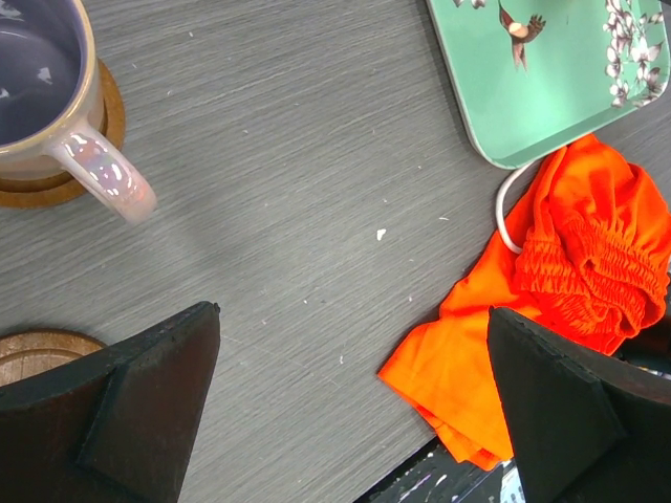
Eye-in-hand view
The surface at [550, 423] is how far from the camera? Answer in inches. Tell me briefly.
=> From where the picture was taken, the surface at [550, 423] is about 3.8 in away.
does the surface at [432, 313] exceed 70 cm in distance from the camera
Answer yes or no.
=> No.
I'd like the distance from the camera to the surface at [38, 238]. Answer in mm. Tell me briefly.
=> The depth of the surface at [38, 238] is 277 mm.
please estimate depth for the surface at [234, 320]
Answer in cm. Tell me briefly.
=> Looking through the camera, the surface at [234, 320] is about 32.7 cm away.
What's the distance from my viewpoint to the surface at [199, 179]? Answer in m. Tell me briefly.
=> Looking through the camera, the surface at [199, 179] is about 0.312 m away.
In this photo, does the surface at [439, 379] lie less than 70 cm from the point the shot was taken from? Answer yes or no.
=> Yes.
